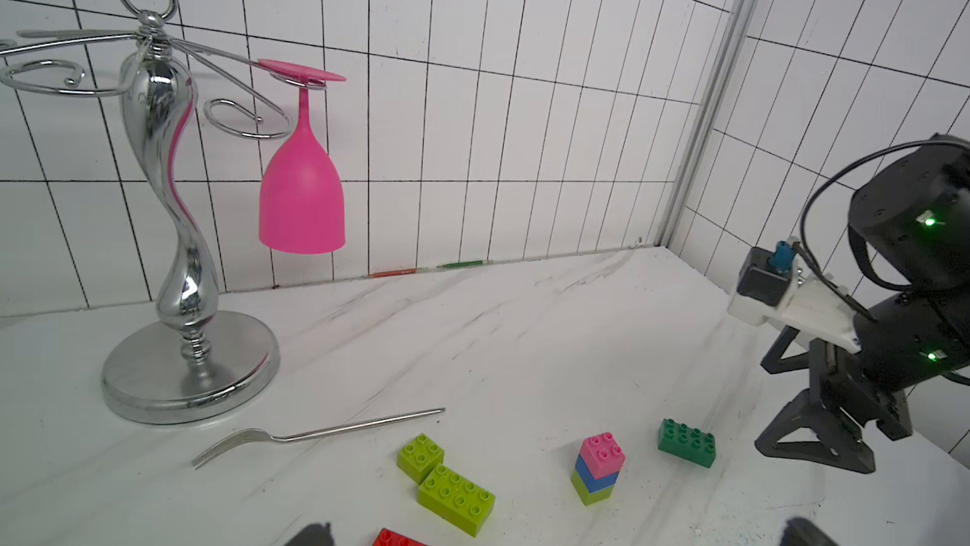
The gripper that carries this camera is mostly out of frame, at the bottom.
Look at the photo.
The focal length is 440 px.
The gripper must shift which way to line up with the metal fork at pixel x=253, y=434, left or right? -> The answer is left.
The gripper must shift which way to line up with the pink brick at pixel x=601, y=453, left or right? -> The answer is right.
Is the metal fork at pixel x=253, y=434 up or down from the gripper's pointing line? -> It's down.
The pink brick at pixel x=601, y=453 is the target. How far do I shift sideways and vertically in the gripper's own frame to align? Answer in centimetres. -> Shift 5.3 cm to the right and 23.8 cm down.
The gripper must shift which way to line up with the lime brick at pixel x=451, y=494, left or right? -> The answer is left.
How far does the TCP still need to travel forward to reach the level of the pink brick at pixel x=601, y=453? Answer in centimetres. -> Something like 25.1 cm.
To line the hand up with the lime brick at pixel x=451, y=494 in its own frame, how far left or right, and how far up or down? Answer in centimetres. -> The in-plane displacement from the gripper axis to the lime brick at pixel x=451, y=494 amounts to 8.5 cm to the left and 24.8 cm down.
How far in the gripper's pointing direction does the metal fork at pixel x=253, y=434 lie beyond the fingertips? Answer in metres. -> 0.250 m from the fingertips.
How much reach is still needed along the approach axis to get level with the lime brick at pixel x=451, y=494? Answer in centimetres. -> I'd say 21.5 cm.
